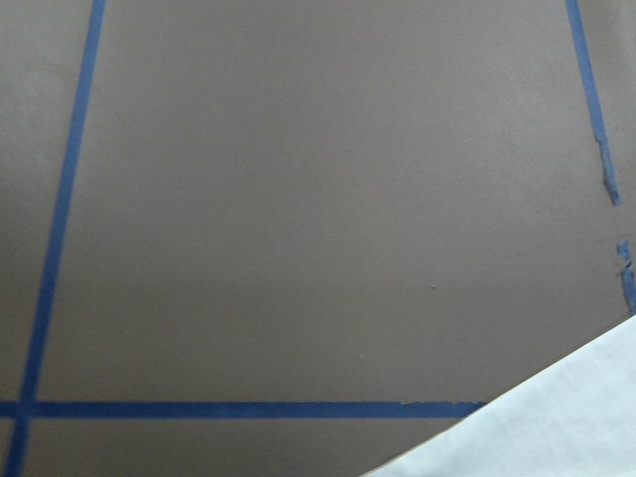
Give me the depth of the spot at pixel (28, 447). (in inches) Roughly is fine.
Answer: 10
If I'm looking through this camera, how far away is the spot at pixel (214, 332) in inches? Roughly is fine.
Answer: 11
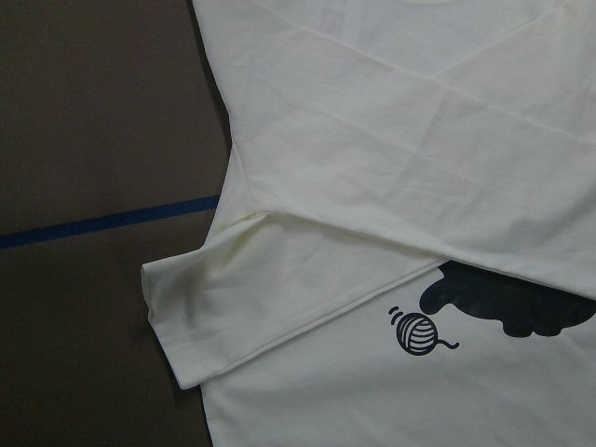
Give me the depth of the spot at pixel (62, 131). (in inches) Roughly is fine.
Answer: 13
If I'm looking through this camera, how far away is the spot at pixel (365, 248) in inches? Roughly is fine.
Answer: 13
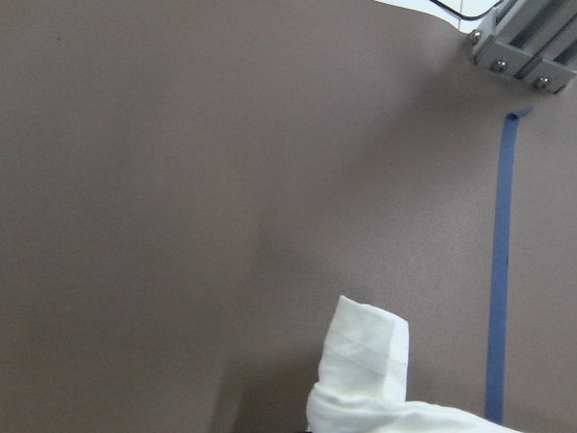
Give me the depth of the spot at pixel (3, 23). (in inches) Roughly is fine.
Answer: 10
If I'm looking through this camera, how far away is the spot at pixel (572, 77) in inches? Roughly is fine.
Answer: 12
